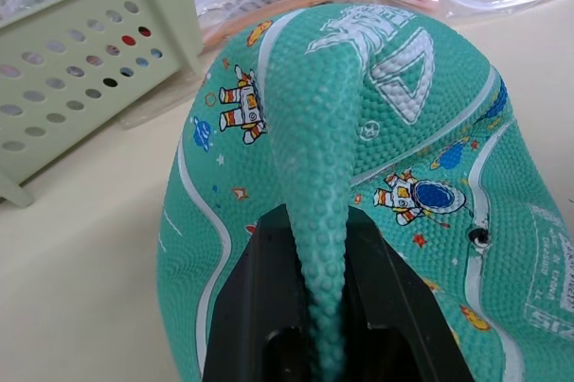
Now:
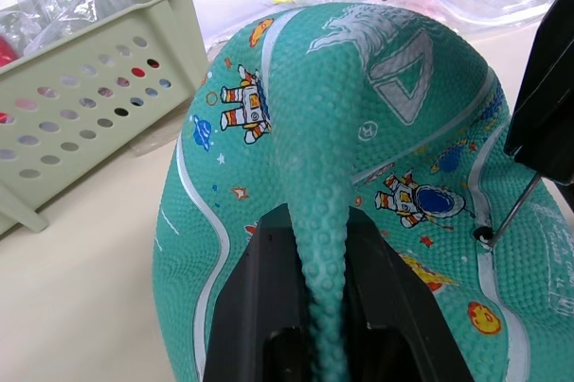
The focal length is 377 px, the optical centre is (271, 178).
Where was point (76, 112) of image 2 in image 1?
[63, 82]
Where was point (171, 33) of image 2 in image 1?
[165, 0]
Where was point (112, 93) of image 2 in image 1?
[101, 61]
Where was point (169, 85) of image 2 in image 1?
[160, 55]
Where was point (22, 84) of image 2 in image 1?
[5, 49]
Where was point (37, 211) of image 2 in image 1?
[21, 185]
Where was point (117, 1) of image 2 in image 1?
out of view
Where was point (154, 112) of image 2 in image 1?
[145, 84]
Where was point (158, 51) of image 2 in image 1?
[150, 18]
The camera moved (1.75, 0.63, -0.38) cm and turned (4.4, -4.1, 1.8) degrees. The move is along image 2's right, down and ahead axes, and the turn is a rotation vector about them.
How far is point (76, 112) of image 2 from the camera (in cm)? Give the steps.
In image 1: (63, 82)
Lens distortion: small
With the camera's turn undone = (63, 82) rotated by (-4.4, 4.1, -1.8) degrees = (97, 121)
Parallax in x = 97 - 76 = 21 px
Pixels from centre = 97 - 271 = -174 px
Depth = (focal length · move right - pixels from centre · move ahead) / parallax = (377 · 1.75 - (-174) · (-0.38)) / 21 = (659.75 - 66.12) / 21 = 593.63 / 21 = 28.3 cm
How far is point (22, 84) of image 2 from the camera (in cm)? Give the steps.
In image 1: (5, 49)
Lens distortion: small
With the camera's turn undone = (5, 49) rotated by (-4.4, 4.1, -1.8) degrees = (45, 93)
Parallax in x = 45 - 22 = 23 px
Pixels from centre = 45 - 271 = -226 px
Depth = (focal length · move right - pixels from centre · move ahead) / parallax = (377 · 1.75 - (-226) · (-0.38)) / 23 = (659.75 - 85.88) / 23 = 573.87 / 23 = 25.0 cm
